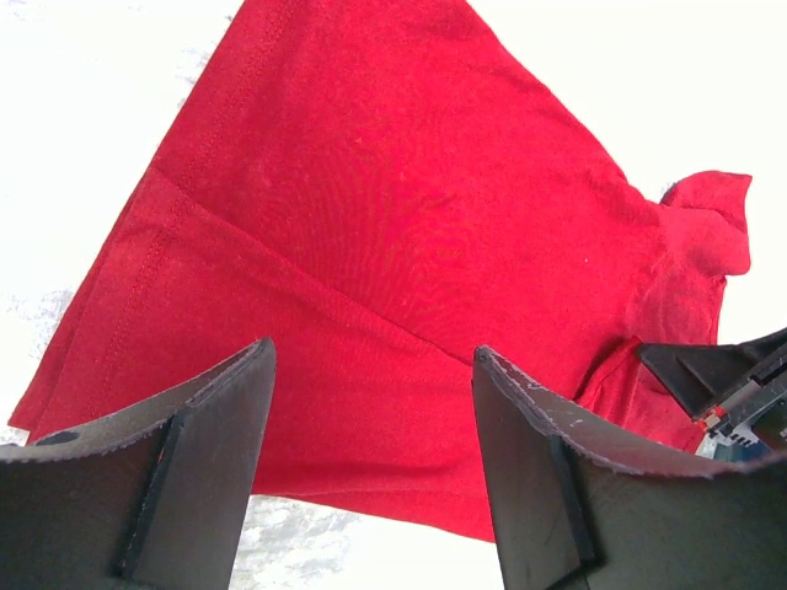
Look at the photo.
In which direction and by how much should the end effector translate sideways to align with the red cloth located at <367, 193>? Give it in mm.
Left: 12 mm
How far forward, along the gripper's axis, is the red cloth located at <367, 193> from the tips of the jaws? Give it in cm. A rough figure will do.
About 17 cm
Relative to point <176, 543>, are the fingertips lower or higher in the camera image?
Higher
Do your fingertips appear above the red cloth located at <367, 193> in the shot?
No
